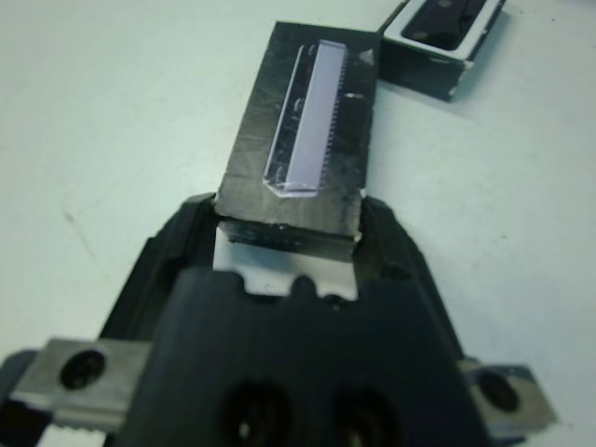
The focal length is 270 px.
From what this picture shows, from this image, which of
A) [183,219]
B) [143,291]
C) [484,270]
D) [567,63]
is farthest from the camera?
[567,63]

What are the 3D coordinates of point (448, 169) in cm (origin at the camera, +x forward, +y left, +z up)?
(13.9, -8.3, 2.9)

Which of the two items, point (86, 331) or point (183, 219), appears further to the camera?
point (86, 331)

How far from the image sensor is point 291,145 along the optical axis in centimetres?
11.4

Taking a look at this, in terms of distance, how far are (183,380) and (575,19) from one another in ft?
1.018

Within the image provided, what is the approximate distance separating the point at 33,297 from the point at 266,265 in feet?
0.381

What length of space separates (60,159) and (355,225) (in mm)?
175

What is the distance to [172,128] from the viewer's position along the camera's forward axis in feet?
0.543

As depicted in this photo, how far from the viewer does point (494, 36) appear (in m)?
0.173

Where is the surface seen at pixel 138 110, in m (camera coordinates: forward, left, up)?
(0.173, 0.093, 0.073)

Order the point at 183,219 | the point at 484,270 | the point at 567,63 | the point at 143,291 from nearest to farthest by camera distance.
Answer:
the point at 143,291
the point at 183,219
the point at 484,270
the point at 567,63

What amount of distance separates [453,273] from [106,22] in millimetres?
301

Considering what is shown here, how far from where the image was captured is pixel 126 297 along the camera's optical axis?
0.065 m

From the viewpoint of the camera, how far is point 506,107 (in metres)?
0.150

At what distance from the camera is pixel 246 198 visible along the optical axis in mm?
106

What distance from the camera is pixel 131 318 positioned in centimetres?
6.1

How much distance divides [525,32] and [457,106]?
0.090 metres

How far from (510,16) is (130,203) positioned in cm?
27.6

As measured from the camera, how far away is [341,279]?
11.6 centimetres

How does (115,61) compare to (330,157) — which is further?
(115,61)

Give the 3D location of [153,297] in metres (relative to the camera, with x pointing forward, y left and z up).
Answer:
(0.067, 0.032, -0.018)

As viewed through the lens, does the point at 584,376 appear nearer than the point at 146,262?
No

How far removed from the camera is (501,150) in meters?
0.141
